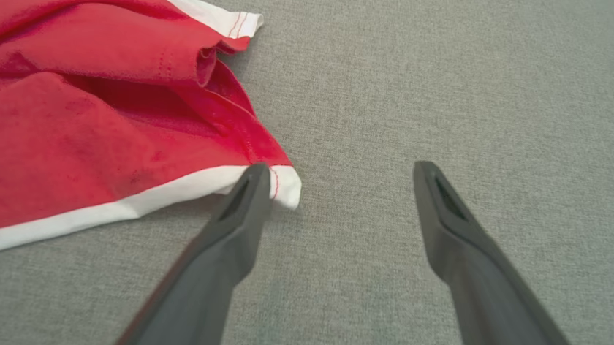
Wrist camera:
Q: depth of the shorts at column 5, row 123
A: 6.8 inches.
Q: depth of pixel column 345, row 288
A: 7.1 inches.
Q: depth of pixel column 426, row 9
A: 11.1 inches.
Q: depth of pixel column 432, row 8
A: 11.2 inches.
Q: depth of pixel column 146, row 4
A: 8.3 inches.
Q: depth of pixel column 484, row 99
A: 9.4 inches.
